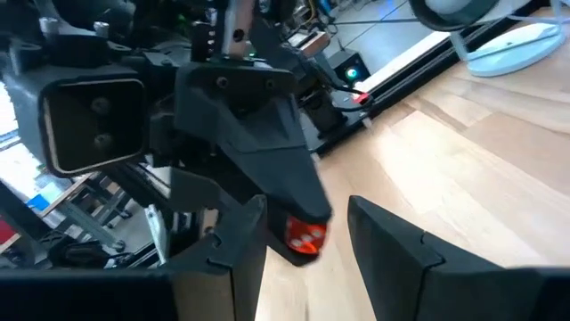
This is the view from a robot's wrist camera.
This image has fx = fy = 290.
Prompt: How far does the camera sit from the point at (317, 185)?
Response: 10.9 centimetres

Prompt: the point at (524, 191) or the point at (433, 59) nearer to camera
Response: The point at (524, 191)

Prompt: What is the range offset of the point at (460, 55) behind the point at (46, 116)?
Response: 31.7 centimetres

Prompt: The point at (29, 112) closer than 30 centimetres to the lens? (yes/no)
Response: Yes

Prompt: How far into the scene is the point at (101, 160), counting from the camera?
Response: 13.3 centimetres

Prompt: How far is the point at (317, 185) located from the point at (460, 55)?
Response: 43.9 centimetres

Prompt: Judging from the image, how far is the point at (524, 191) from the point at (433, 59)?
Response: 32.2 centimetres

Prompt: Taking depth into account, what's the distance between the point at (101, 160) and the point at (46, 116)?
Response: 2.9 centimetres

